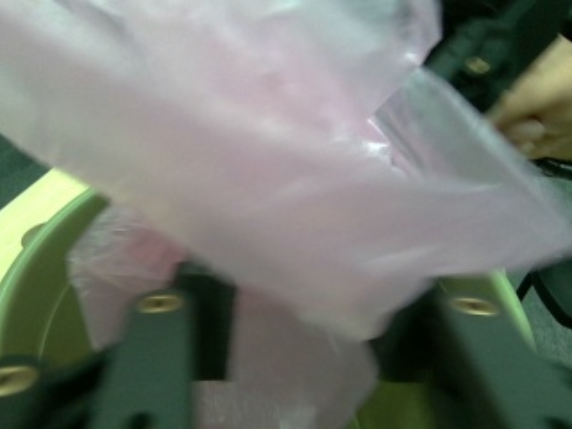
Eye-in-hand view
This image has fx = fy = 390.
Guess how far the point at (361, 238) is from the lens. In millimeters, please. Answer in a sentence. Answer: In camera coordinates, the point at (361, 238) has a depth of 80 mm.
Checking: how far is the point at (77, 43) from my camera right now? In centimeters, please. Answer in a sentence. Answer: The z-distance from the camera to the point at (77, 43) is 6.8 cm.
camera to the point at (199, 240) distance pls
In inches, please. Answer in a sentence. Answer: The camera sees the point at (199, 240) at a depth of 3.2 in.
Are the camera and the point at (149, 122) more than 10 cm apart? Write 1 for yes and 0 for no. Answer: 0
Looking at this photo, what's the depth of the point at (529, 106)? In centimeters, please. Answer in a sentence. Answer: Looking through the camera, the point at (529, 106) is about 17.2 cm away.
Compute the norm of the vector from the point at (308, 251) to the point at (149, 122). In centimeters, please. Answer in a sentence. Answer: The segment joining the point at (308, 251) and the point at (149, 122) has a length of 4.0 cm.
